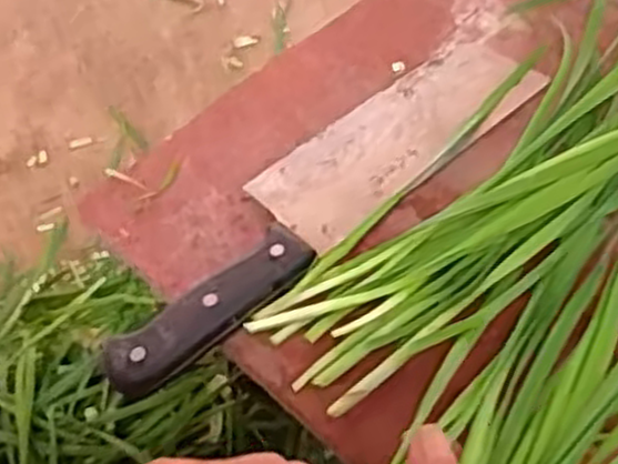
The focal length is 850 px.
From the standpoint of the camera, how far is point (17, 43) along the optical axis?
3.682 ft

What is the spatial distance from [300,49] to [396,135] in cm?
10.7

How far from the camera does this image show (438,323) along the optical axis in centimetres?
39.4

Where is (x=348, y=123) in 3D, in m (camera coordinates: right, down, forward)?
(0.023, -0.063, 0.497)

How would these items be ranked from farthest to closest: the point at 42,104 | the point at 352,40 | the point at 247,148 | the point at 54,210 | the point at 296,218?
the point at 42,104, the point at 54,210, the point at 352,40, the point at 247,148, the point at 296,218

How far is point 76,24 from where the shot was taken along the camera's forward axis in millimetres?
1121

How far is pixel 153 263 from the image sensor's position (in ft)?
1.50

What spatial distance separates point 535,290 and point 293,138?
0.18 metres

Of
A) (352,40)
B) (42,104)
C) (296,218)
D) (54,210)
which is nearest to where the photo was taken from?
(296,218)

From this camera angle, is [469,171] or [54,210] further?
[54,210]

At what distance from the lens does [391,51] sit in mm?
537

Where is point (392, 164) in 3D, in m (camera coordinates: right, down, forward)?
(0.046, -0.037, 0.469)

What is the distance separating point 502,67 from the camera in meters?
0.51

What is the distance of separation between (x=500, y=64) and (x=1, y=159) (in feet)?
2.22

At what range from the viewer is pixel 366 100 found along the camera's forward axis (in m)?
0.51

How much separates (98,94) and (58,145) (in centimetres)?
9.3

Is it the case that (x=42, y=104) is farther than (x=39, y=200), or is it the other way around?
(x=42, y=104)

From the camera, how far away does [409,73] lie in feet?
1.70

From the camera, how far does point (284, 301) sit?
1.368 ft

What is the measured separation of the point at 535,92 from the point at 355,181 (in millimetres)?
126

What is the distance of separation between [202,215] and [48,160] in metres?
0.57

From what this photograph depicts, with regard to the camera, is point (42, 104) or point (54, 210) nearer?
point (54, 210)

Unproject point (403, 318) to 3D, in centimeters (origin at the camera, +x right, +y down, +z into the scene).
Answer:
(4.4, 4.0, 40.1)
